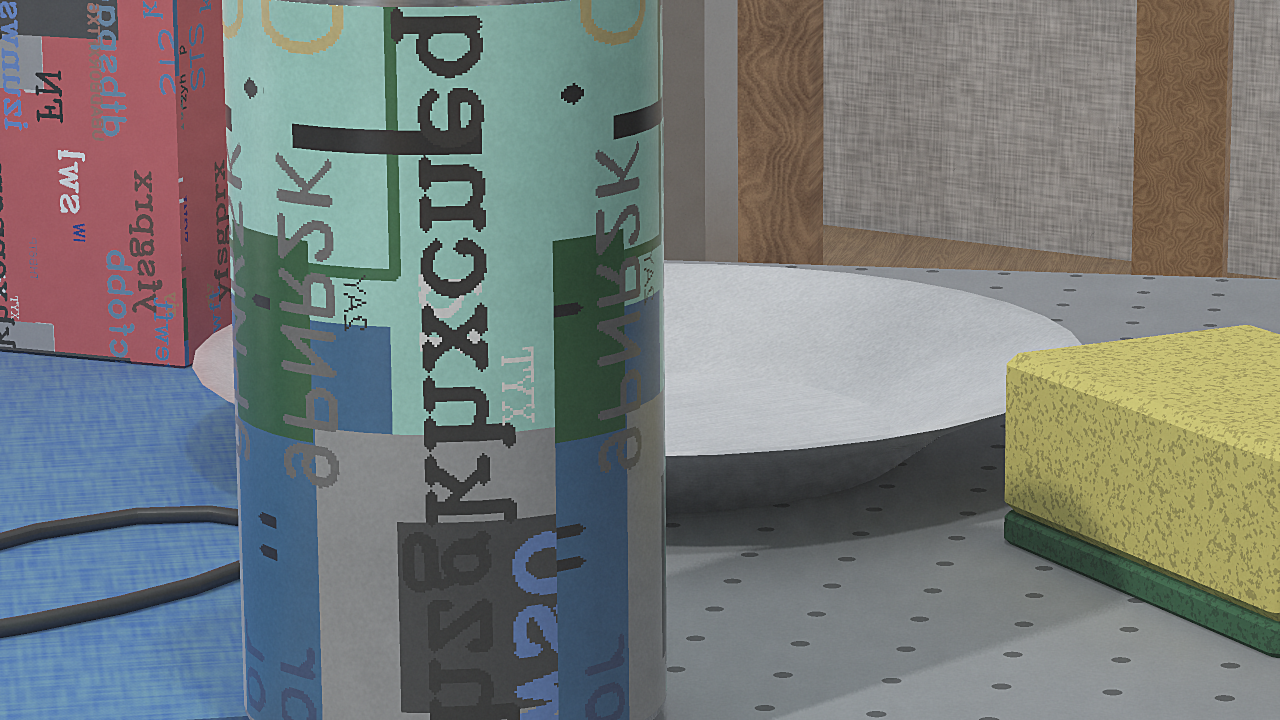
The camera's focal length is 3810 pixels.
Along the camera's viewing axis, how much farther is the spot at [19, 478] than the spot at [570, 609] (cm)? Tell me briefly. It's 18.6 centimetres farther away.
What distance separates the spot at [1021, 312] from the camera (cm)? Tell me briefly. 80.2 centimetres or so.
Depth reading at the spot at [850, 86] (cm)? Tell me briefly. The depth is 472.2 centimetres.
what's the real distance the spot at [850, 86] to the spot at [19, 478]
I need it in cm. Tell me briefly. About 400.5 centimetres, straight-line.
